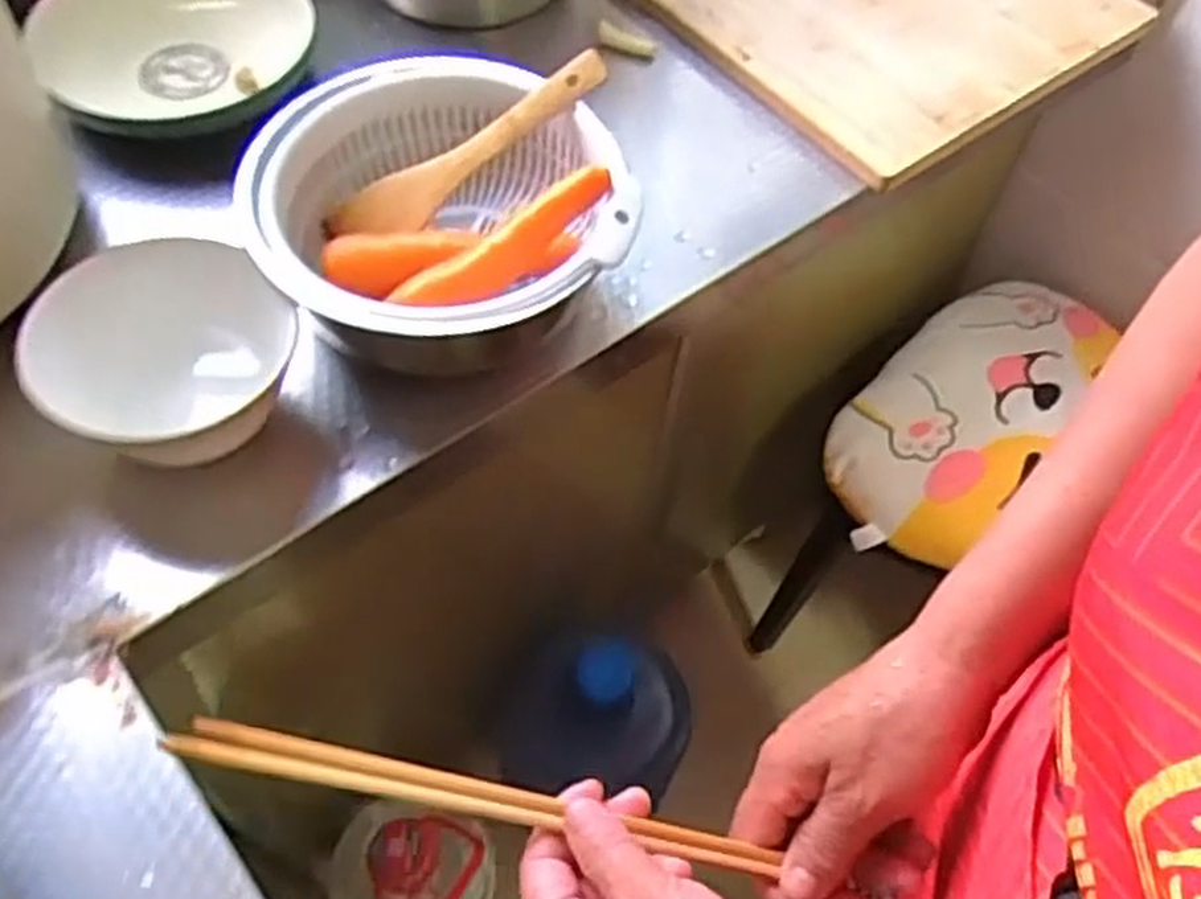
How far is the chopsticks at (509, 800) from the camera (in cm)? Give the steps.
Opposite edges: (165, 736), (781, 860)
Real span ~ 24.0 cm
Span in the image = sqrt((781 - 165)**2 + (860 - 736)**2) = 628 px
Focal length ~ 1010 px
Distance = focal length * real span / span in the image = 1010 * 24.0 / 628 = 38.6 cm
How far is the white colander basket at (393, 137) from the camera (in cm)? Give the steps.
Opposite edges: (234, 216), (642, 216)
Real span ~ 25.0 cm
Span in the image = 642 - 234 = 408 px
Distance = focal length * real span / span in the image = 1010 * 25.0 / 408 = 61.9 cm
